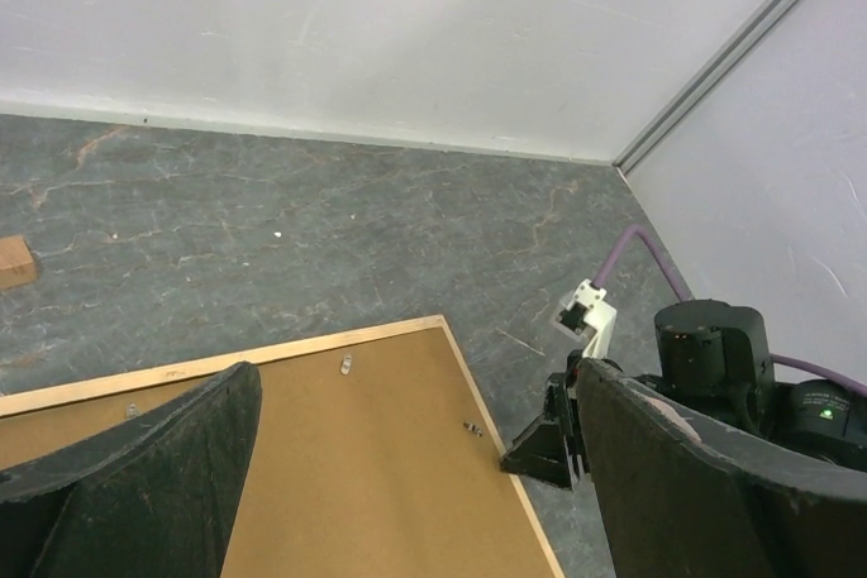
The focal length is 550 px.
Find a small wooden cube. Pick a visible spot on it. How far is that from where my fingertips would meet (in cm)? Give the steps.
Where the fingertips would meet: at (416, 373), depth ≈ 14.9 cm
Small wooden cube: at (6, 256), depth ≈ 44.3 cm
Ahead = object depth − fingertip depth = 44.3 − 14.9 = 29.4 cm
Right of the fingertips ≈ -33.9 cm
Down from the fingertips ≈ -5.9 cm
Straight-line distance = √(ahead² + right² + down²) = √(29.4² + (-33.9)² + (-5.9)²) = 45.3 cm
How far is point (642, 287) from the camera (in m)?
0.815
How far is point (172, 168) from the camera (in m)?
0.586
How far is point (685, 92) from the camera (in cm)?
87.3
